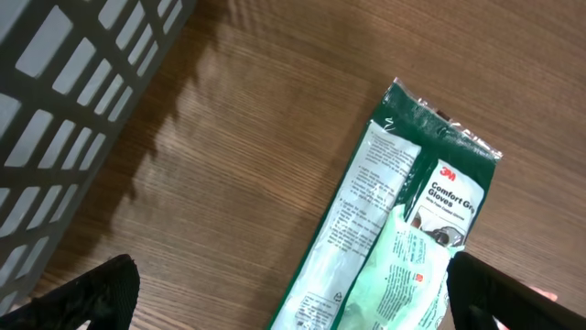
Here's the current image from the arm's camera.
Input: Suppose a caption reads 'the packet at pixel (417, 151) appears on the right side of the grid at pixel (84, 47)'. Is the caption in error?
Output: no
Input: From which side of the photo should a sideways-moving cover start so that the packet at pixel (417, 151) stays visible longer than the grid at pixel (84, 47), right or left?
Output: left
Input: Suppose someone insists the packet at pixel (417, 151) is not closer to the camera than the grid at pixel (84, 47). Are they right or wrong?
Output: right
Input: If y counts upward from the bottom of the image, does min(y of the packet at pixel (417, 151), y of the grid at pixel (84, 47)) equal the y of the packet at pixel (417, 151)?
Output: yes
